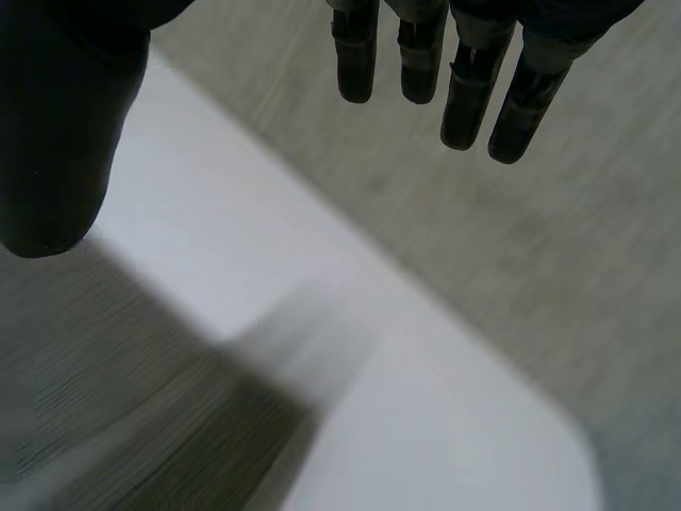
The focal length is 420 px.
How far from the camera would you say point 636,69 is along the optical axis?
42.6cm

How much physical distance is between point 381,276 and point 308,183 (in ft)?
0.59

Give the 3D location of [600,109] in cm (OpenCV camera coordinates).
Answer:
(28.5, -15.4, 44.8)

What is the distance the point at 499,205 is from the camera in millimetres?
520

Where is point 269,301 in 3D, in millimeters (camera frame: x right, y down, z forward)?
(-66, 49, 417)

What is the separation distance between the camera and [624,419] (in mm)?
532

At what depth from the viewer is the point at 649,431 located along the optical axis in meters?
0.52

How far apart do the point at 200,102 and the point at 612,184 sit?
538mm

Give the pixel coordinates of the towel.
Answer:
(117, 415)

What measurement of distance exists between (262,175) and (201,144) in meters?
0.09

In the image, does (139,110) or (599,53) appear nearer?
(599,53)

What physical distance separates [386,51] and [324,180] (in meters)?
0.19

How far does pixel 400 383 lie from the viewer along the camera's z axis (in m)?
0.45

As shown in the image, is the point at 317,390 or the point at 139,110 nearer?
the point at 317,390

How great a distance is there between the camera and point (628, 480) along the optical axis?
1.811 feet

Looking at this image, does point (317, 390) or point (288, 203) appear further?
point (288, 203)

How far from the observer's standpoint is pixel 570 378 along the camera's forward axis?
0.55m

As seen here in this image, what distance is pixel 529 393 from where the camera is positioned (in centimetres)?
55.5
